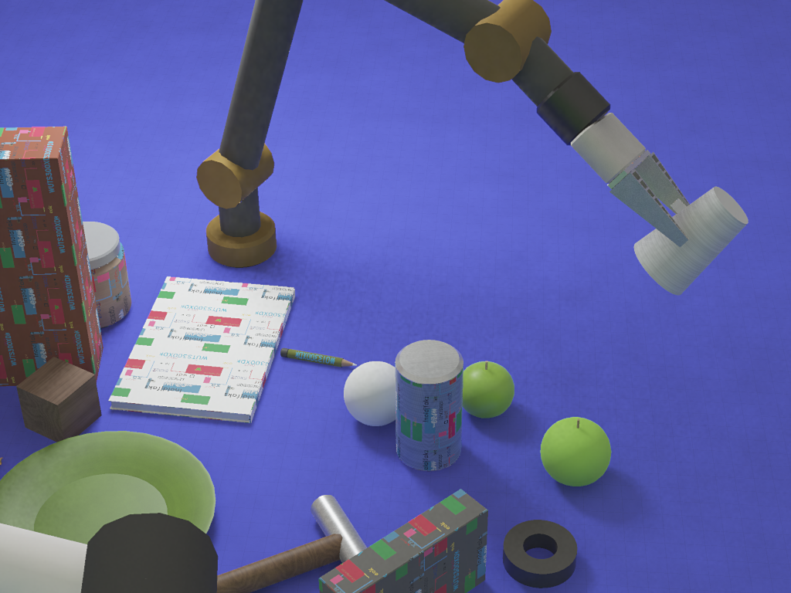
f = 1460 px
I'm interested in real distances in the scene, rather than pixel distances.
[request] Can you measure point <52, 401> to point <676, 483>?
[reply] 0.63 m
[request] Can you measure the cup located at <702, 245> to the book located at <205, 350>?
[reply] 0.55 m
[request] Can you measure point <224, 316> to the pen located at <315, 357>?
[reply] 0.13 m
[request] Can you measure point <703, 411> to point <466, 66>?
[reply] 0.79 m
